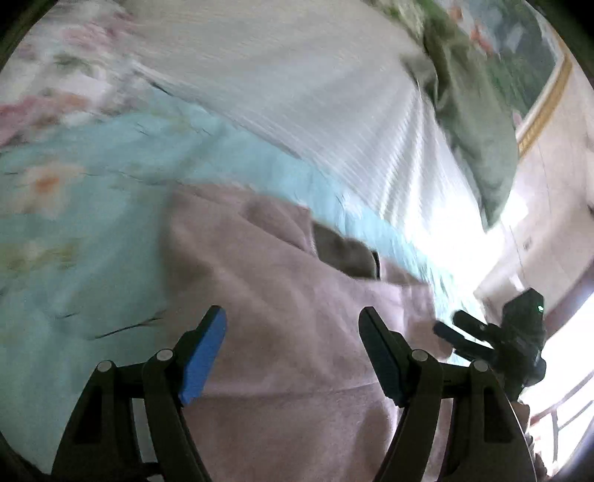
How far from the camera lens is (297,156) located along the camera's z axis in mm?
418

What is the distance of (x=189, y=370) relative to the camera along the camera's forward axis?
6.8 centimetres

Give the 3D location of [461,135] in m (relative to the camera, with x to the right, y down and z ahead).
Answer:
(0.404, -0.272, 0.390)

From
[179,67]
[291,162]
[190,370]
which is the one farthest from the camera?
[291,162]

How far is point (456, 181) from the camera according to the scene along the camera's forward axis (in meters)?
0.484

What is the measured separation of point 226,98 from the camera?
1.151 ft

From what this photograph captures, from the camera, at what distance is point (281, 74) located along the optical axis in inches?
13.01

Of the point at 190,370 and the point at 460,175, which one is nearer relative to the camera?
the point at 190,370

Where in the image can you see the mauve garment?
(290, 334)

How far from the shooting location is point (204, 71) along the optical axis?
0.304m

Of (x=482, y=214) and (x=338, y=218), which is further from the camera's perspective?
(x=482, y=214)

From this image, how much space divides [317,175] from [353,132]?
110mm

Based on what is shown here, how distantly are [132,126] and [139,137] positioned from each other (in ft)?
0.068

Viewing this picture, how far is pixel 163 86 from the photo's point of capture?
9.39 inches

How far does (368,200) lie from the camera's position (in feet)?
1.382

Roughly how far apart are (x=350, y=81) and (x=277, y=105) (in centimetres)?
14.4

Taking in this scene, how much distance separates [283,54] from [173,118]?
22.8 centimetres

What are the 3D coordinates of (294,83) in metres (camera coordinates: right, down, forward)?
(0.004, -0.297, 0.335)
